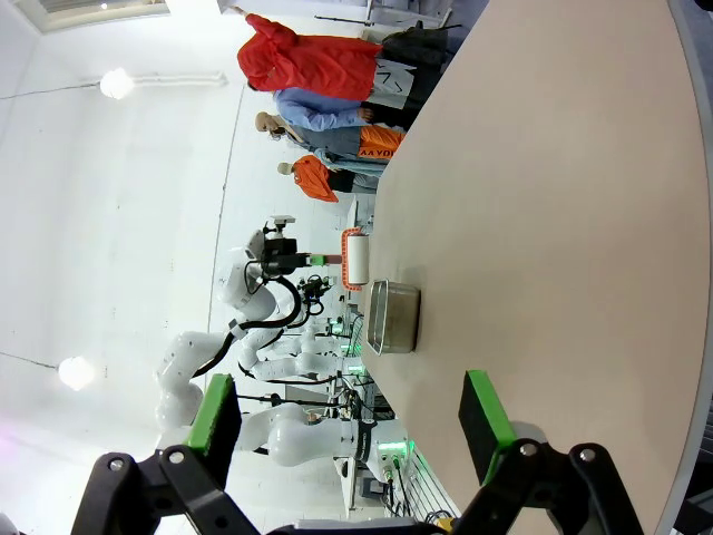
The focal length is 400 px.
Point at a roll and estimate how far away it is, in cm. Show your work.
Location: (358, 244)
Opposite edges: (357, 235), (357, 283)
Size in the image = 283 − 235 = 48 px
Actual size ≈ 9.9 cm
Depth = focal length × actual size / size in the image = 400 × 9.9 / 48 = 82.5 cm
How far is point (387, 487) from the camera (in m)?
1.17
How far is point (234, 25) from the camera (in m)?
3.52
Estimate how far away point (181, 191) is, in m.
4.46
